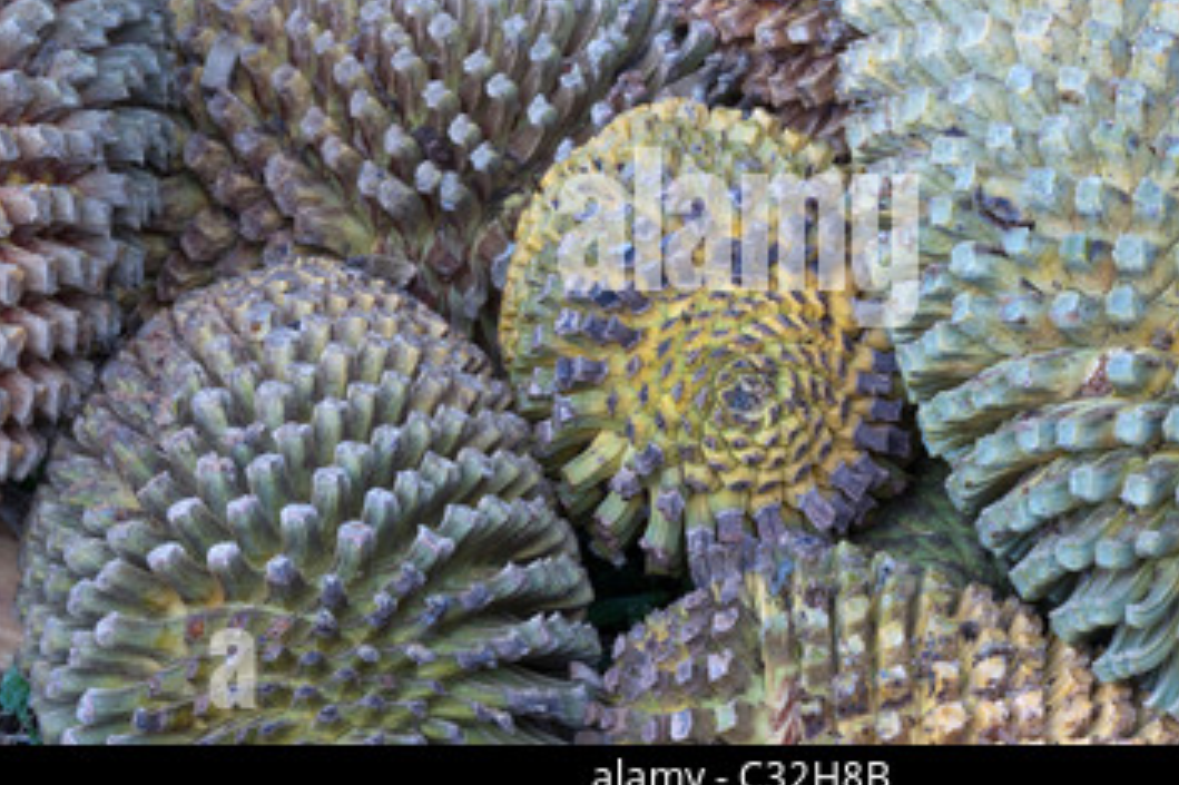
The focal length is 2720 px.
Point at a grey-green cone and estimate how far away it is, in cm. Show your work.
Position in the image: (302, 536)
Endpoints: (35, 509), (582, 569)
Span in pixels = √((582 − 35)² + (569 − 509)²) = 550 px
Physical span ≈ 12.1 cm
Depth = focal length × physical span / span in pixels = 2720 × 12.1 / 550 = 59.8 cm
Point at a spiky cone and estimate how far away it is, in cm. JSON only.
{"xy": [856, 666], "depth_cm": 58.1}
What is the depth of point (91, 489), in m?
0.611
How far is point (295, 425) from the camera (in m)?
0.598
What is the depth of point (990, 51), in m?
0.603
